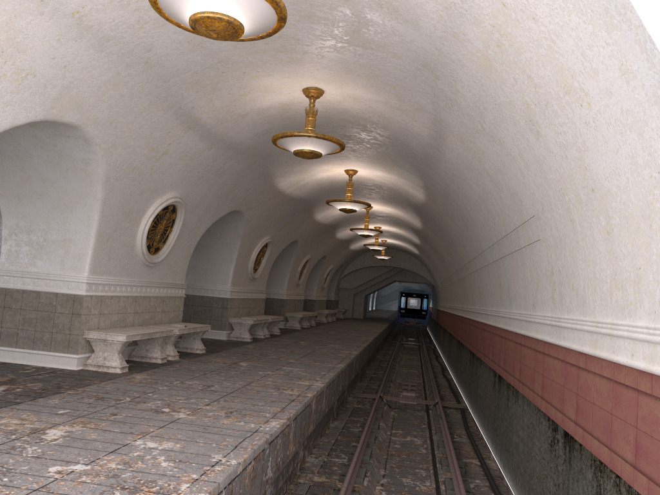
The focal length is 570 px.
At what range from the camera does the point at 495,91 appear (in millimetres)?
4914

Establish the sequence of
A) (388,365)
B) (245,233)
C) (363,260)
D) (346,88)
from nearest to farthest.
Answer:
(346,88)
(245,233)
(388,365)
(363,260)

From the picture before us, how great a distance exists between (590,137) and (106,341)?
20.7 ft

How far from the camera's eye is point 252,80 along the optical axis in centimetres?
735

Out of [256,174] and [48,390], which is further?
[256,174]

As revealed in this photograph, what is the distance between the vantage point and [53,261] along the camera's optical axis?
763 centimetres

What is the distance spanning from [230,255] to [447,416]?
602 centimetres

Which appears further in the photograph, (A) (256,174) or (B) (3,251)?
(A) (256,174)

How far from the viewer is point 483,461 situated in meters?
8.23

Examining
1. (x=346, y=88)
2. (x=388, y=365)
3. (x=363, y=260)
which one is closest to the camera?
(x=346, y=88)

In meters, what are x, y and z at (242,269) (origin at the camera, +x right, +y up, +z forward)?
(-2.17, -0.53, 14.10)

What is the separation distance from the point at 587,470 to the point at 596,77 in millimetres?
2957

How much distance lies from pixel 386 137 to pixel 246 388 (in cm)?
461

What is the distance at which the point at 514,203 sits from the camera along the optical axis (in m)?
6.35

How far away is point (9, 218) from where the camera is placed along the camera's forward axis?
25.3 feet

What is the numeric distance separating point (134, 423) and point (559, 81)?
169 inches

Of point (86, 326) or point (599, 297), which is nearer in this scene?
point (599, 297)

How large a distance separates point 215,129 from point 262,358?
13.8 ft

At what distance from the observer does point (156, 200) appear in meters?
8.74

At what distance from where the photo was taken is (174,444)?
4411 mm

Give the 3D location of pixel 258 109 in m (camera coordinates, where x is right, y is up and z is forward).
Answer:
(-1.05, 2.01, 8.36)

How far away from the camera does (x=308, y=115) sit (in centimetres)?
776

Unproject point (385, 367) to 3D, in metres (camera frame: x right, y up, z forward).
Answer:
(1.86, -4.04, 19.31)
